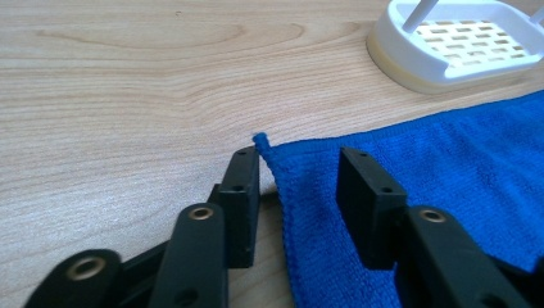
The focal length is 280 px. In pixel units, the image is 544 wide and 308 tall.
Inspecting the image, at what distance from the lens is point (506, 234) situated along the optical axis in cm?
13.5

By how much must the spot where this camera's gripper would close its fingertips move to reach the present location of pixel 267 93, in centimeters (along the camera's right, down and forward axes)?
(-1.2, -3.9, 3.0)

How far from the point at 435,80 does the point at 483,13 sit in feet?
0.43

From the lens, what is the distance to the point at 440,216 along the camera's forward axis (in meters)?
0.07

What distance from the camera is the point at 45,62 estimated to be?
0.387 feet

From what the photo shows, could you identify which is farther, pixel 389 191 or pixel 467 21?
pixel 467 21

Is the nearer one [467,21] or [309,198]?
[309,198]

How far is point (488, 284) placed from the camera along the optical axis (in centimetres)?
4.7

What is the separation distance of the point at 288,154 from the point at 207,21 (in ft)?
0.34

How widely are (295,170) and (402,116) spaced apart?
96 mm

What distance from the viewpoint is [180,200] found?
103 millimetres

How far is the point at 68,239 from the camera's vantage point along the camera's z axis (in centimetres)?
8.7

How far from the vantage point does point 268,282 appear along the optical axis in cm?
9.7

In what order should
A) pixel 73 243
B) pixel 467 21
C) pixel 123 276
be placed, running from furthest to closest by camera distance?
1. pixel 467 21
2. pixel 73 243
3. pixel 123 276

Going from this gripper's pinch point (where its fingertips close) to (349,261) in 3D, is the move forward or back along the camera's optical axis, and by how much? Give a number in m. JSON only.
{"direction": "back", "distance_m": 0.023}

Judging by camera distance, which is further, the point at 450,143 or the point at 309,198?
the point at 450,143

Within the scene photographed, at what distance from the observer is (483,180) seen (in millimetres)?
150

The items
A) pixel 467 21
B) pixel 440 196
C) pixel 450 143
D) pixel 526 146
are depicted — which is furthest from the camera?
pixel 467 21

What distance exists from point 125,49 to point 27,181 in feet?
0.24

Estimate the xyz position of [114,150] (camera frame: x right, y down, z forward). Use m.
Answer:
(-0.060, -0.001, 0.106)

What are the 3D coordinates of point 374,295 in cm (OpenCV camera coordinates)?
(3.2, 4.4, 8.7)

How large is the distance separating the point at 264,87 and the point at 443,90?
0.407 ft

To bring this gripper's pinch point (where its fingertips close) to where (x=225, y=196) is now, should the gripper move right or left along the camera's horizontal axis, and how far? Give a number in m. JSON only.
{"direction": "left", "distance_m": 0.022}

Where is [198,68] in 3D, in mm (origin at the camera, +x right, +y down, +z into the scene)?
(-37, -43, 140)

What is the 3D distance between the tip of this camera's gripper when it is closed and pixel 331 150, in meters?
0.02

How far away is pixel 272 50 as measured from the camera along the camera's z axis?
16.3cm

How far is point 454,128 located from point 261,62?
0.12 meters
